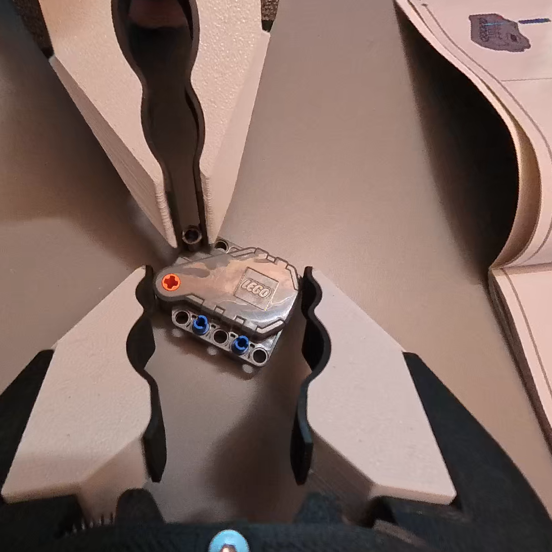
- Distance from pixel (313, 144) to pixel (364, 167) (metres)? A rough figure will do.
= 0.03
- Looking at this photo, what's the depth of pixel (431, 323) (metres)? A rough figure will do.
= 0.16
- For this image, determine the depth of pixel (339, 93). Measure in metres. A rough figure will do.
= 0.20
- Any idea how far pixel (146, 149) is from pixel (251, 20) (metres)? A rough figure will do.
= 0.05
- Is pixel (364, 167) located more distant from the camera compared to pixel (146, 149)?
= yes
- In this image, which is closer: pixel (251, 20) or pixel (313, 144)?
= pixel (251, 20)
